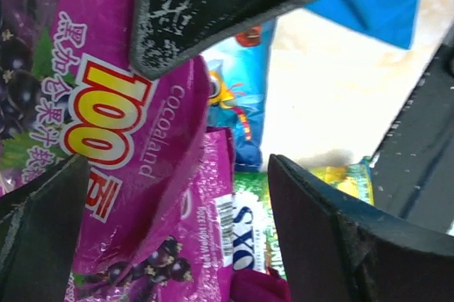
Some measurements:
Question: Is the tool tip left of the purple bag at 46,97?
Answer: no

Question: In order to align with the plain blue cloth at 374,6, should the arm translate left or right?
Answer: right

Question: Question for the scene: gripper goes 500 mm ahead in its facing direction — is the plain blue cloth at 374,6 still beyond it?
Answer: no

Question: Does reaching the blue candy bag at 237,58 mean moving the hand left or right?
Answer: right

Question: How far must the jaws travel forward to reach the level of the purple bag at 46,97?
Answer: 9 mm

